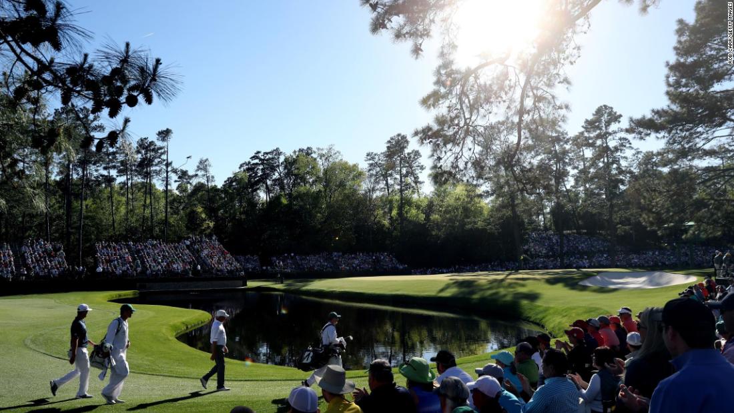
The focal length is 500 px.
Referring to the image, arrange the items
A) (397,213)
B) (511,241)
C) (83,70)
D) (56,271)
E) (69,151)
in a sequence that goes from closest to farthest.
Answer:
(83,70) < (69,151) < (56,271) < (511,241) < (397,213)

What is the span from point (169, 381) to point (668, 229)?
1319 inches

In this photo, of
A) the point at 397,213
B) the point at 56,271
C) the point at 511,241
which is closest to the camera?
the point at 56,271

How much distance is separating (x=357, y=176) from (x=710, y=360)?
7383cm

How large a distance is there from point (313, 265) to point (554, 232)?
3135 centimetres

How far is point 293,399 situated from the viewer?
146 inches

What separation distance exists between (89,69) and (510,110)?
5.52 m

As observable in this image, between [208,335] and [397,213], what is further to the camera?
[397,213]

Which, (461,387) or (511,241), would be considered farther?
(511,241)

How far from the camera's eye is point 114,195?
253ft

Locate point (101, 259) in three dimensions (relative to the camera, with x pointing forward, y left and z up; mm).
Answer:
(43406, 23090, -4635)

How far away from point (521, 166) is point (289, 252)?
57965 mm

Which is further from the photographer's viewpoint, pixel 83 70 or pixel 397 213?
pixel 397 213

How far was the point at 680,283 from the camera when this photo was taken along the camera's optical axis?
27.0 m

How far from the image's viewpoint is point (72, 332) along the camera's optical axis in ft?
31.8

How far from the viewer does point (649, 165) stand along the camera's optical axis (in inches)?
1144

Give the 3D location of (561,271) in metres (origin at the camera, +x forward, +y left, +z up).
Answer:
(40.75, -15.86, -5.28)

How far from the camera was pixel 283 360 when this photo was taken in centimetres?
1838

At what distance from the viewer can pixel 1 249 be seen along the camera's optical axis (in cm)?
3959

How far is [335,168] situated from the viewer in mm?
74062

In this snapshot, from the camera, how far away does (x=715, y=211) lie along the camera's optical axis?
23453 millimetres

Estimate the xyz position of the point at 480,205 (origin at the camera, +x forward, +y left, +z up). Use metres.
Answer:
(72.12, -16.42, 0.19)

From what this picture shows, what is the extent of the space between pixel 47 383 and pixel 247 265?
48.9m
